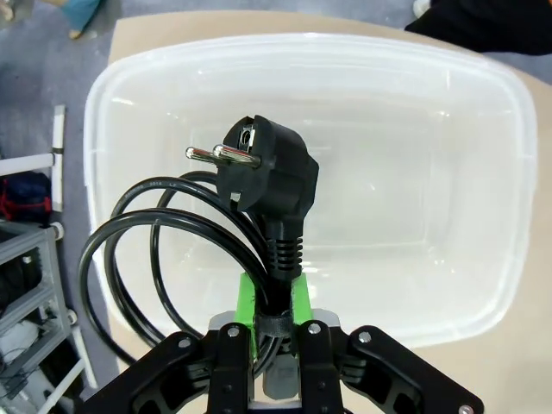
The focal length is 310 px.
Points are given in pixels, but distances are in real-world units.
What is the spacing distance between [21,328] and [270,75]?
1758 millimetres

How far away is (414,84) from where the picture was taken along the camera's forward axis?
0.728 ft

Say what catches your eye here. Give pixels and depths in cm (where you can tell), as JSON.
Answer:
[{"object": "clear plastic bin", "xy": [415, 111]}, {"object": "coiled black power cable", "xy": [172, 249]}, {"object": "chunky two-pin plug", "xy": [267, 172], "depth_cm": 10.5}]

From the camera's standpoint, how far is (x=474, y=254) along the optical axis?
0.807ft

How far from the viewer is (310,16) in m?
0.266

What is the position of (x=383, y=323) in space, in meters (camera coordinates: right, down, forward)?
(0.087, 0.089, 0.230)

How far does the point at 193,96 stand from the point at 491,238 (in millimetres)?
291

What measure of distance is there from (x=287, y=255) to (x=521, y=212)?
0.633ft

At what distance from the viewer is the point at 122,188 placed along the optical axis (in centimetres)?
23.3

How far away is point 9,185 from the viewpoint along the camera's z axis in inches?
43.73

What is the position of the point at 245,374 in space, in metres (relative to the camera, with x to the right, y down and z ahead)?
(-0.009, 0.049, 0.086)

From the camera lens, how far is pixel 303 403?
7.5 centimetres

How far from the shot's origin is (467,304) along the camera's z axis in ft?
0.751

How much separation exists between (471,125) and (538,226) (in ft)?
0.636

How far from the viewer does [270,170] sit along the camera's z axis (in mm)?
105

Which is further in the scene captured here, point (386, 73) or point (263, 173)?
point (386, 73)

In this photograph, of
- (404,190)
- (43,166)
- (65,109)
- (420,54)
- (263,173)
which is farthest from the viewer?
(65,109)

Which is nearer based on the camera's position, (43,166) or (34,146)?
(43,166)
